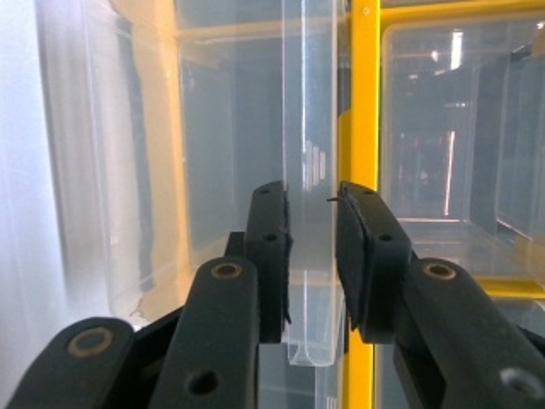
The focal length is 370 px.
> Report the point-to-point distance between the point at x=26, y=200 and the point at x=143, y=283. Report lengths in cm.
Roughly 8.0 centimeters in a straight line.
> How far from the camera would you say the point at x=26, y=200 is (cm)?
Maybe 13.1 centimeters.
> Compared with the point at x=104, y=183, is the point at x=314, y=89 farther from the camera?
no
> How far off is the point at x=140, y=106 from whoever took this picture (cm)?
The depth is 18.9 centimeters.
